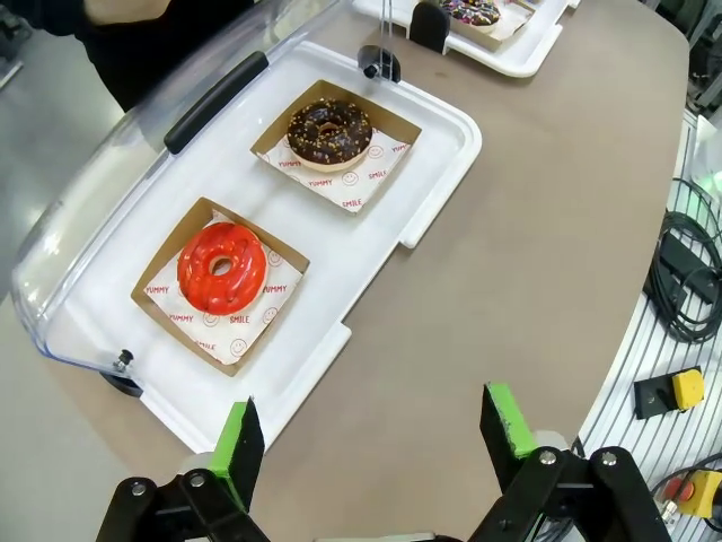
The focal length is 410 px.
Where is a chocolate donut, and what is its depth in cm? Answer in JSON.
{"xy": [329, 134], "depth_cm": 41.1}
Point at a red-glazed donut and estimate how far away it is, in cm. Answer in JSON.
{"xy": [223, 294], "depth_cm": 36.0}
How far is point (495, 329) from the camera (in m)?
0.39
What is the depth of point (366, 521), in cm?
33.6
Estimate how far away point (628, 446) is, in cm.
47.8
